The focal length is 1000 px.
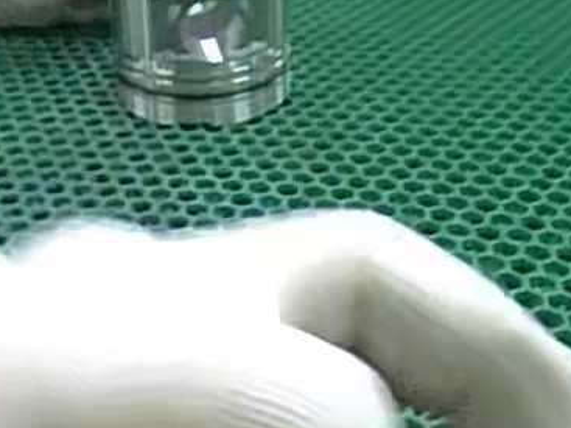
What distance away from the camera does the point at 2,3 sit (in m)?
0.54

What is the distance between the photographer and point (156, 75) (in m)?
0.47

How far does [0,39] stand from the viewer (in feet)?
1.82

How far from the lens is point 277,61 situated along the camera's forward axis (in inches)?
19.24

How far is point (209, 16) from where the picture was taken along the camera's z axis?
506 millimetres

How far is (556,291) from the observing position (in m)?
0.38

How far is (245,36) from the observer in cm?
47.5

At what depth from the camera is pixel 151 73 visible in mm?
473

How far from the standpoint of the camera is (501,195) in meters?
0.44

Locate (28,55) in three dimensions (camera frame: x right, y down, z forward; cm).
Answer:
(-14.6, -9.0, 55.1)
